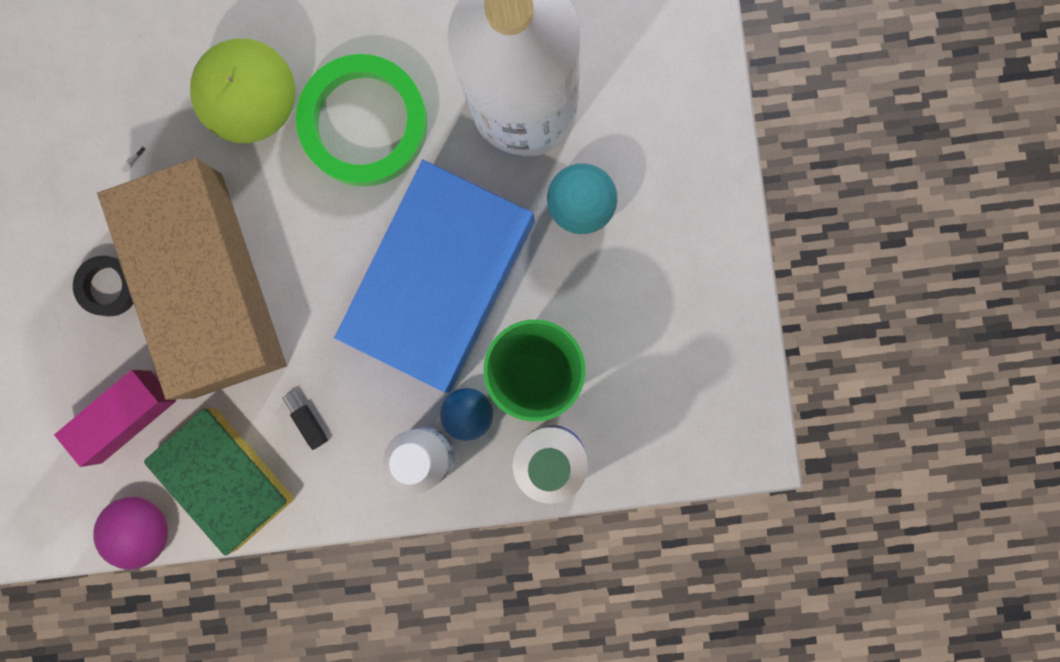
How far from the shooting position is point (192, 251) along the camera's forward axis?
3.609 feet

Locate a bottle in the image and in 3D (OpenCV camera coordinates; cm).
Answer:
(418, 459), at (-8.2, 9.5, 105.9)

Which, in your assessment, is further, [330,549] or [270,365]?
[330,549]

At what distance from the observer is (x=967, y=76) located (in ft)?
5.831

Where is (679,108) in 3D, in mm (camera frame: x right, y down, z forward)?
(123, -183, 1179)

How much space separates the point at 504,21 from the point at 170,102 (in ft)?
1.401

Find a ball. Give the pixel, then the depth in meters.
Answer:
(130, 533), 1.121 meters

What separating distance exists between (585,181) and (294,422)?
0.306 meters

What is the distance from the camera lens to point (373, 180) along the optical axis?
116.0cm

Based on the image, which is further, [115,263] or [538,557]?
[538,557]

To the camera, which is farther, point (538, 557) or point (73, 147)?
point (538, 557)

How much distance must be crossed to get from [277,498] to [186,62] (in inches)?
14.58

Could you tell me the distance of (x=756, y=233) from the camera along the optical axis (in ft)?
3.849

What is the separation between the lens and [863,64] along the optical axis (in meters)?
1.782

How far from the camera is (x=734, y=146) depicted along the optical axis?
1176 mm

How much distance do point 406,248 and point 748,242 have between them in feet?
0.920

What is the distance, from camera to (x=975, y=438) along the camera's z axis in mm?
1760

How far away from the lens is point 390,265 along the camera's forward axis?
1120 millimetres

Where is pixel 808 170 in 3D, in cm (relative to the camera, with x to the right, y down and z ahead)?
(34.6, -20.0, 177.8)
